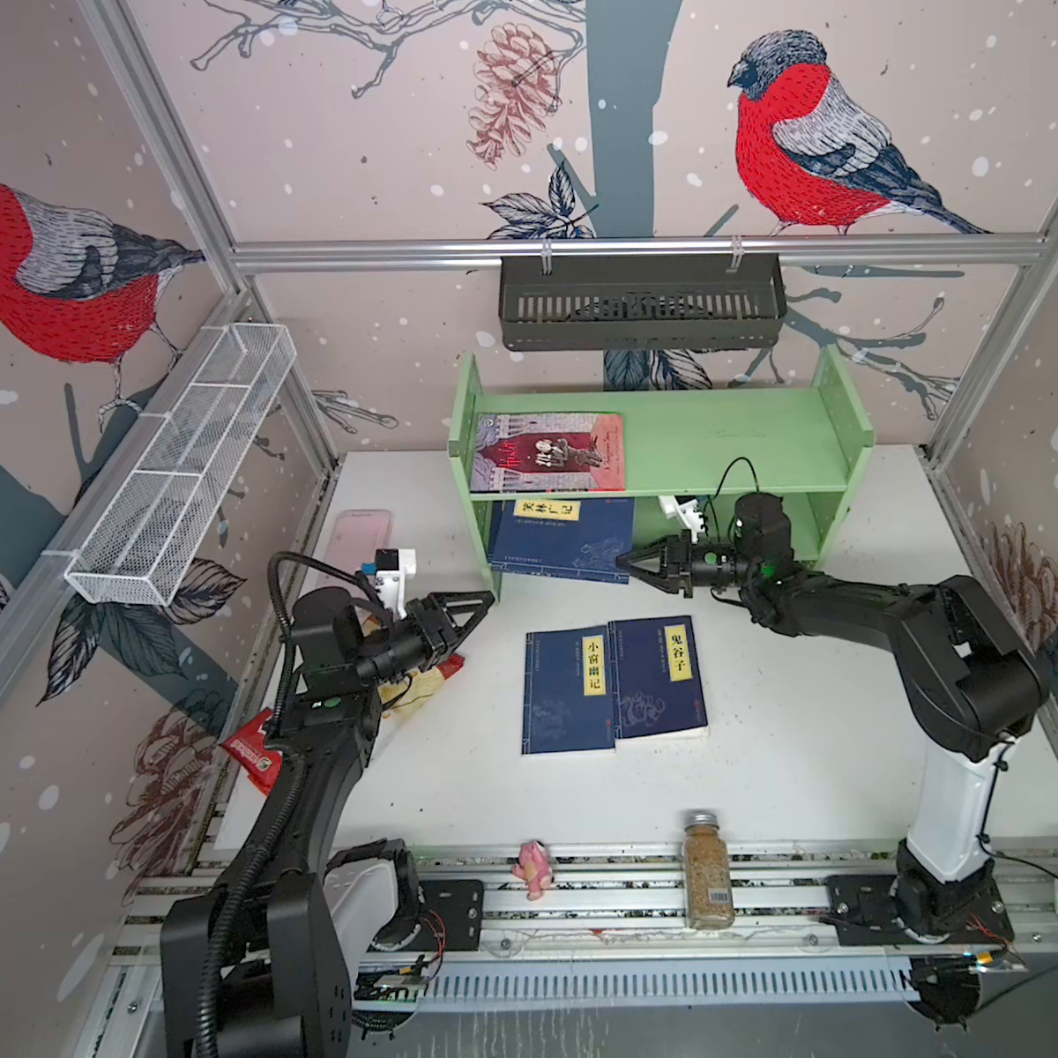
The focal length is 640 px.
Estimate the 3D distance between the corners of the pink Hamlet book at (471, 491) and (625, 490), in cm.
19.4
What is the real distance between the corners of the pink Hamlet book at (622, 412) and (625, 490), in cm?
12.7
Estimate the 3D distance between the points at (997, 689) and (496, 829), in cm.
60.4
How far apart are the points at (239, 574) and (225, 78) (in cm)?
67.0
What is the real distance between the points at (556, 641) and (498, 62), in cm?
77.2
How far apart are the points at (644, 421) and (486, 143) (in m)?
0.430
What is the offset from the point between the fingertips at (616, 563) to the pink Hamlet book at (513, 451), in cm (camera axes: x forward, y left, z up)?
-2.1, 13.6, 14.9
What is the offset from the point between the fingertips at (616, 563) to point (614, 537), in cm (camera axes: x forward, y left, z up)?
1.6, 0.3, 3.5
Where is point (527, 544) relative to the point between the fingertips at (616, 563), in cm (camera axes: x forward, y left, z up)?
1.9, 12.2, 2.5
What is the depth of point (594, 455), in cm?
83.9
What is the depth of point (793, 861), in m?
0.806
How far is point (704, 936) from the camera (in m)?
0.732
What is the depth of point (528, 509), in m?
0.908
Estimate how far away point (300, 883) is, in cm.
41.8
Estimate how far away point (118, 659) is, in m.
0.752
